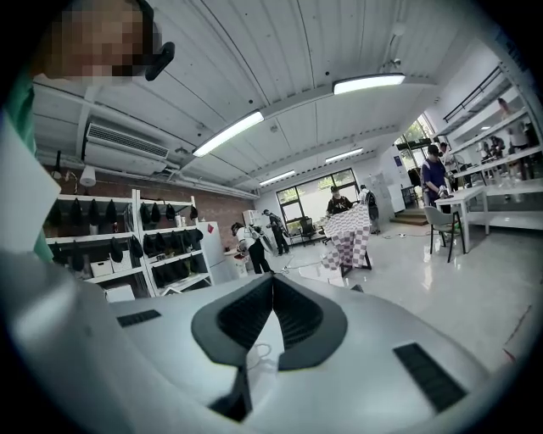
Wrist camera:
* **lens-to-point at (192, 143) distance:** 2.01 m
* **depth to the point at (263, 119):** 1.54 m
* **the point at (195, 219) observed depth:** 2.06 m
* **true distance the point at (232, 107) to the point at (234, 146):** 1.03 m
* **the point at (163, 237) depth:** 1.52 m
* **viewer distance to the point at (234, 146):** 2.55 m
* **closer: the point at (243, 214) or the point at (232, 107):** the point at (232, 107)
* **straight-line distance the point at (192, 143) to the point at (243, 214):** 3.32 m
